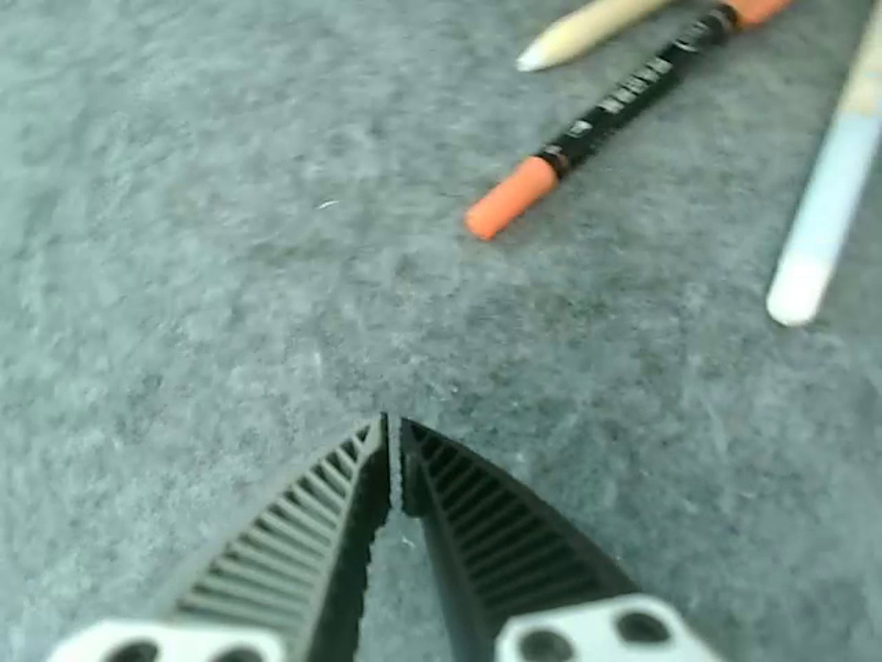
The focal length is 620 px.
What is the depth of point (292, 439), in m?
0.144
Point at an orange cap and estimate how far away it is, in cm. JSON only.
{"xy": [534, 178], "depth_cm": 15.0}
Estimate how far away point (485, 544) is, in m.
0.092
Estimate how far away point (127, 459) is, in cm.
14.3
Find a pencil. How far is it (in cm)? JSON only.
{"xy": [593, 24], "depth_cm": 15.7}
